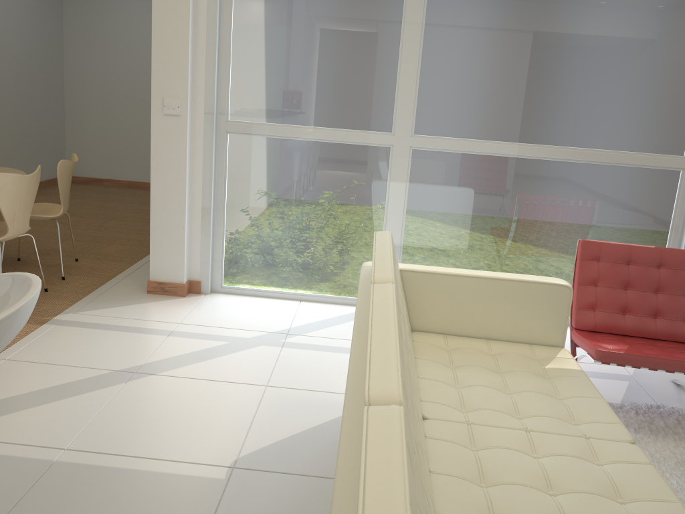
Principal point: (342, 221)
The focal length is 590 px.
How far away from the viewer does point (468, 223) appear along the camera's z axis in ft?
13.8

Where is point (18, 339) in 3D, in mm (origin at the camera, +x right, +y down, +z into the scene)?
(-1863, 676, 3404)

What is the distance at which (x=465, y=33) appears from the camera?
3947 millimetres

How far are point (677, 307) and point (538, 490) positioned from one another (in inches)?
78.9

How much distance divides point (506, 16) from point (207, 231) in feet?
8.29

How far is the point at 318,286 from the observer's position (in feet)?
14.3

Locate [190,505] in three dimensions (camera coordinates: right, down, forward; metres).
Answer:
(-0.55, 1.03, 2.16)

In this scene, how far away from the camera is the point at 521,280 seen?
2701 mm

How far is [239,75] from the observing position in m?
4.10

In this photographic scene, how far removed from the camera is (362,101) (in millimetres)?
4078

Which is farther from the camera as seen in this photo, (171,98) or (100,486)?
(171,98)

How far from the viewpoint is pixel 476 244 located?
4230mm

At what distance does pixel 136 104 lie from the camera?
27.1 ft

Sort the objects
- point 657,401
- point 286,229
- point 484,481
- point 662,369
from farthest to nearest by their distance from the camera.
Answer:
point 286,229
point 657,401
point 662,369
point 484,481

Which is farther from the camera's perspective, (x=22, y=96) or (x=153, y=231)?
(x=22, y=96)

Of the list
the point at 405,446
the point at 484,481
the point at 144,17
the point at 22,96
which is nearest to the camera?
the point at 405,446

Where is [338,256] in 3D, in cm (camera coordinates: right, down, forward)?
(-3, 25, 431)

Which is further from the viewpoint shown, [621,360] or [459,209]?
[459,209]

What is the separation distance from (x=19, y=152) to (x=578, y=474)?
7484mm

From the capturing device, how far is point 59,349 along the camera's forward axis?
10.9ft

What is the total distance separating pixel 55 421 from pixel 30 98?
6075 millimetres

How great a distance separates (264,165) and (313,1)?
116 centimetres

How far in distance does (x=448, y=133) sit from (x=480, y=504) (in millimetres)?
2858
